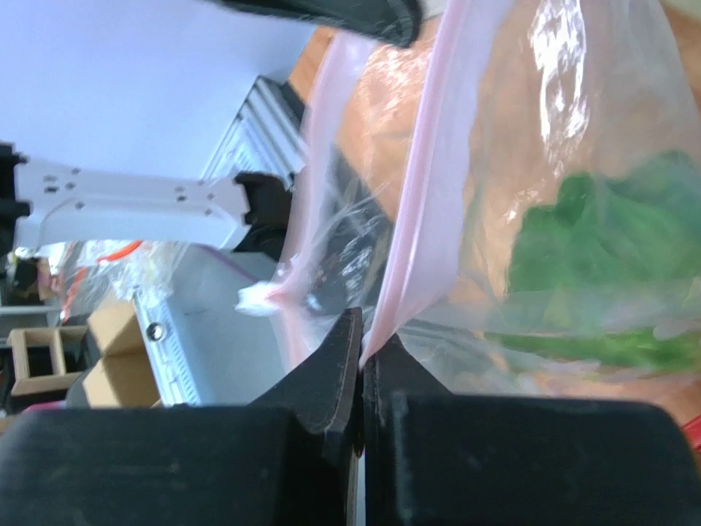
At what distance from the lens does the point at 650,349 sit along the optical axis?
12.39 inches

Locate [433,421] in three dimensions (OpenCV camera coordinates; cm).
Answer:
(0.6, 1.1, 3.3)

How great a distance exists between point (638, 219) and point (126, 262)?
0.863 meters

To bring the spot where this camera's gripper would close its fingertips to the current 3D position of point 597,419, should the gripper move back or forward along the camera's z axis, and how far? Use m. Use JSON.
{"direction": "back", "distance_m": 0.117}

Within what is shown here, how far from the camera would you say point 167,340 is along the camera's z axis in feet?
3.011

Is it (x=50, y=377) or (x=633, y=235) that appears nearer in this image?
(x=633, y=235)

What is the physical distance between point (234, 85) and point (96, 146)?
23.5cm

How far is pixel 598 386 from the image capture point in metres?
0.344

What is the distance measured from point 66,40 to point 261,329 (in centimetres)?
45.9

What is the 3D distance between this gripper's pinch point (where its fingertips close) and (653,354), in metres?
0.269

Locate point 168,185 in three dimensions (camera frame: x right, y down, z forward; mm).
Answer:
(-173, -73, 451)

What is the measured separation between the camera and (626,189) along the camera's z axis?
32.8 cm

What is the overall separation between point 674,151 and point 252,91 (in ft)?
2.046

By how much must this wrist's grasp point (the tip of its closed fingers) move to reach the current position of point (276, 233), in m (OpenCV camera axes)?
(-0.082, -0.048, 0.359)

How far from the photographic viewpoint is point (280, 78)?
2.558 ft

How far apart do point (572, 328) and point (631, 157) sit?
13.3 centimetres

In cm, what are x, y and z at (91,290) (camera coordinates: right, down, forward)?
(-52.4, 5.5, 96.2)

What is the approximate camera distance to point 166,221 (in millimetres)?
442

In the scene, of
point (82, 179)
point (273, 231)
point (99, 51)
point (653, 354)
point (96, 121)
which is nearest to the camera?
point (653, 354)

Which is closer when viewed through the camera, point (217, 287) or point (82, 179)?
point (82, 179)

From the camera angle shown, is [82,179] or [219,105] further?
[219,105]

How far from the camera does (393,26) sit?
6.59 inches

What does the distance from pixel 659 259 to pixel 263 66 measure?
0.638m

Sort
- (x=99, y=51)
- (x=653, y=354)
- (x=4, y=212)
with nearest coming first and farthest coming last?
(x=653, y=354) < (x=4, y=212) < (x=99, y=51)

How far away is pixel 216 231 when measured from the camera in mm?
477

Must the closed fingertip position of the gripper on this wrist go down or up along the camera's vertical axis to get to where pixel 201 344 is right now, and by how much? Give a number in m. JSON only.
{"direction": "down", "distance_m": 0.130}

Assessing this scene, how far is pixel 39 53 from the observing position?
597 millimetres
